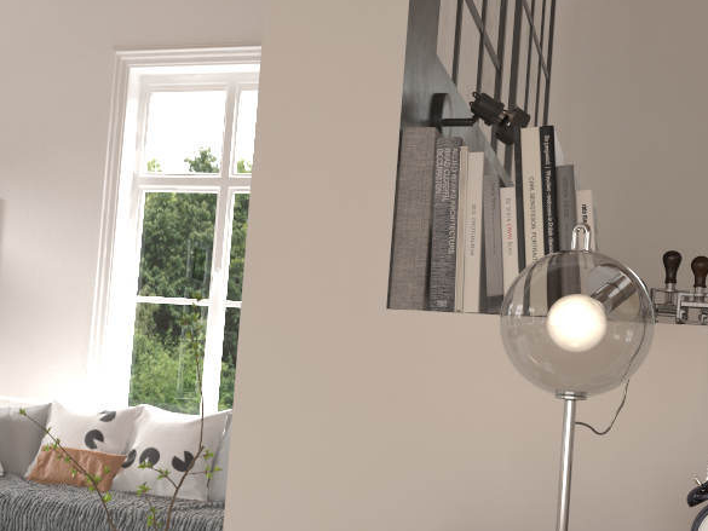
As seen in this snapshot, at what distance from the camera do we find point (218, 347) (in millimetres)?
5424

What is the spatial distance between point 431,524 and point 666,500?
0.32m

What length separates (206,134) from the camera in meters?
5.61

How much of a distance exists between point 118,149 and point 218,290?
0.91 m

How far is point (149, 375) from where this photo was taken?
5.52 m

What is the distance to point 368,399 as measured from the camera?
1.58 metres

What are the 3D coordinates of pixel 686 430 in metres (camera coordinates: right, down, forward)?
(0.44, 0.22, 1.47)

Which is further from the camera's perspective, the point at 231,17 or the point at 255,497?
the point at 231,17

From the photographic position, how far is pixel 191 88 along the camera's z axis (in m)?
5.64

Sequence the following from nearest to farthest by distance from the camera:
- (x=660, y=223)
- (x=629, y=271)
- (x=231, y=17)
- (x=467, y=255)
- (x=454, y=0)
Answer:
(x=629, y=271) < (x=467, y=255) < (x=454, y=0) < (x=660, y=223) < (x=231, y=17)

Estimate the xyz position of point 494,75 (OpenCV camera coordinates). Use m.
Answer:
(0.40, -0.55, 3.22)

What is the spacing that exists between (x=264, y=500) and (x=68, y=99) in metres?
4.41

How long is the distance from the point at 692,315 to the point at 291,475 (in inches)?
136

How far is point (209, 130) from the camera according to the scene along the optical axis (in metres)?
5.61

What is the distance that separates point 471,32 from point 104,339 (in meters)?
3.20

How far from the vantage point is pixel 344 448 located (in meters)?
1.58

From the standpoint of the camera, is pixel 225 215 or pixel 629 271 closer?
pixel 629 271

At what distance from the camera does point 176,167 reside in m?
5.63

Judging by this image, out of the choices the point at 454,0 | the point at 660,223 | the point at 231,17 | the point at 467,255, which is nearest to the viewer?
the point at 467,255

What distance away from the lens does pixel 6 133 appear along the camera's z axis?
569cm

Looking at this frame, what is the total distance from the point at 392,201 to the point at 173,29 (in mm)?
4160

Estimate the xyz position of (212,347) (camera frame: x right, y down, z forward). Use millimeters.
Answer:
(-720, 418, 5416)

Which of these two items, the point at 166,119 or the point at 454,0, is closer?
the point at 454,0
